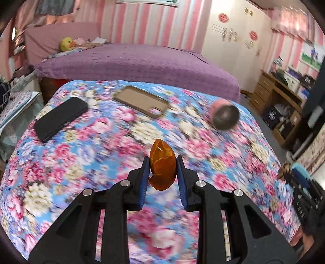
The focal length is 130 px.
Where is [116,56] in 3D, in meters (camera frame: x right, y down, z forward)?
(-0.364, -0.586, 0.842)

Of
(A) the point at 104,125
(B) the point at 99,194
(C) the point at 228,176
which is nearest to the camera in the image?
(B) the point at 99,194

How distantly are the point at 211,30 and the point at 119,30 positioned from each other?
6.190 feet

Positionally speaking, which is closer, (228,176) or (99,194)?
(99,194)

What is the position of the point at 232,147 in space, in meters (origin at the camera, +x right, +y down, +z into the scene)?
(0.164, 0.042, 0.260)

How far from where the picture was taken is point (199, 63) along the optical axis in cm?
105.5

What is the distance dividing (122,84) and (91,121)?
0.18 meters

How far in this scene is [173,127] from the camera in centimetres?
28.0

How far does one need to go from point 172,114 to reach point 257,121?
1.88 metres

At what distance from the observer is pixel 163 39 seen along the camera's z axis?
7.197ft

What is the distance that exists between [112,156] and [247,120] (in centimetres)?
40.8

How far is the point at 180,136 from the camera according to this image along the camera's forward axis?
261 mm

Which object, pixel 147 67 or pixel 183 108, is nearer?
pixel 183 108

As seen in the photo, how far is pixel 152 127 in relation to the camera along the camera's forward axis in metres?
0.27

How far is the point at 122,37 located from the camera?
2090 millimetres

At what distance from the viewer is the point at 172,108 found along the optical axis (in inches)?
12.85

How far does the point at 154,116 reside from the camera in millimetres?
288

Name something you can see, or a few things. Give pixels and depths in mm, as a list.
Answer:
- black phone (60,117): 216 mm
- pink mug (223,116): 293 mm
- brown phone case (141,103): 316 mm
- floral cloth (81,162): 173 mm
